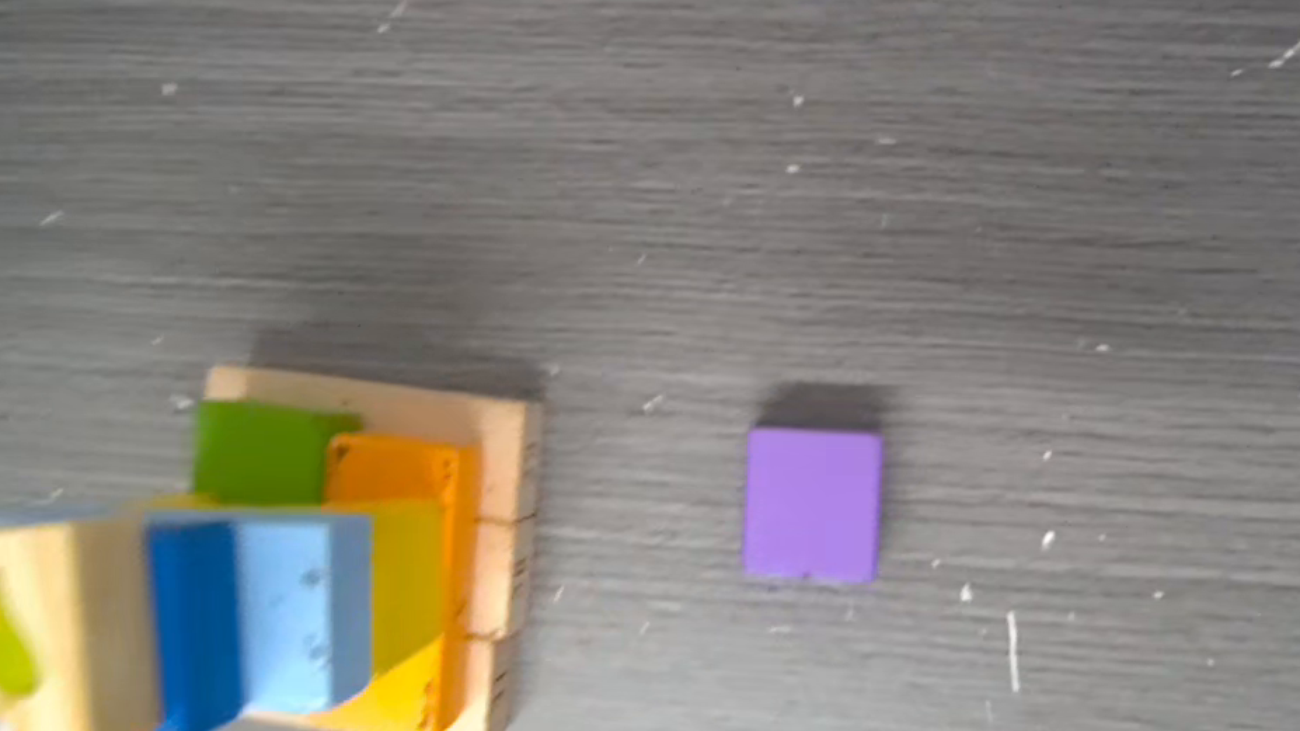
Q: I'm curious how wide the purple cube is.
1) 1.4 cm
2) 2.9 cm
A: 2
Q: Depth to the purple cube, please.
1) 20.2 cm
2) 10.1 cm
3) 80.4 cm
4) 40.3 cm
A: 1
